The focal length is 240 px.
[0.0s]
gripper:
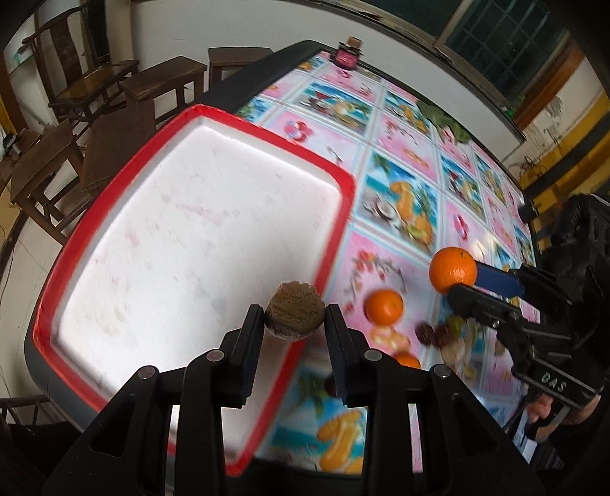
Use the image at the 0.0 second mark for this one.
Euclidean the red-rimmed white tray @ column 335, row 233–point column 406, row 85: 62.0 centimetres
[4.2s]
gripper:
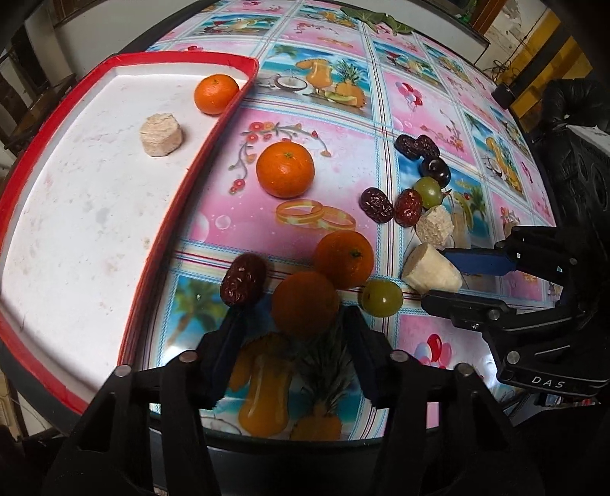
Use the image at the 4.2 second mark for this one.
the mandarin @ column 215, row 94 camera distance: 14.2 centimetres
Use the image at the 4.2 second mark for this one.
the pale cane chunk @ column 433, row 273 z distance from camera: 12.7 centimetres
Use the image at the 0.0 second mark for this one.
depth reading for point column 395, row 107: 41.3 centimetres
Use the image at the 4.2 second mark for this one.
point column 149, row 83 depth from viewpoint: 16.7 centimetres
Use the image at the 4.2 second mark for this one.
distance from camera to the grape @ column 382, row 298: 12.7 centimetres
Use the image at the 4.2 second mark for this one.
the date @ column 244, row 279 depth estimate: 12.2 centimetres
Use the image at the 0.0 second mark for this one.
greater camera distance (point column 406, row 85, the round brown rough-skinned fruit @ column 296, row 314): Point column 406, row 85
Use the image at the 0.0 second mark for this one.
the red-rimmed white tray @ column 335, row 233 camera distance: 22.4 centimetres
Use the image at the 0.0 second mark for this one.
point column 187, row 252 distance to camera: 18.7 centimetres
